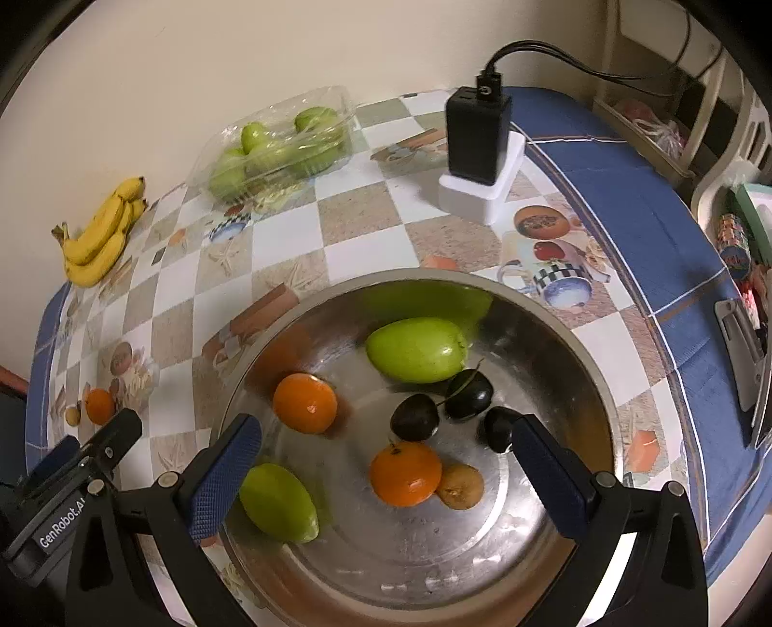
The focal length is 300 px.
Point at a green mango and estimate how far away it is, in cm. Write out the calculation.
Pixel: (414, 349)
Edge pixels: (366, 350), (466, 350)
Apparent size = 466 − 366 = 100 px
Actual size ≈ 5.5 cm
Depth = focal length × actual size / apparent size = 300 × 5.5 / 100 = 16.5 cm
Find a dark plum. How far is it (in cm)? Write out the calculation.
Pixel: (414, 418)
Edge pixels: (398, 437), (434, 401)
Apparent size = √((434 − 398)² + (437 − 401)²) = 51 px
Actual size ≈ 2.6 cm
Depth = focal length × actual size / apparent size = 300 × 2.6 / 51 = 15.3 cm
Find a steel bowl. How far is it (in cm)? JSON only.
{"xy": [379, 565], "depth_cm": 13.7}
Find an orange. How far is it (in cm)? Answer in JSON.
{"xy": [406, 473], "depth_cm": 12.8}
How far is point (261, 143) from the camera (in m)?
0.26
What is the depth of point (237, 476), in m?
0.08
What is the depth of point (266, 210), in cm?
26.1
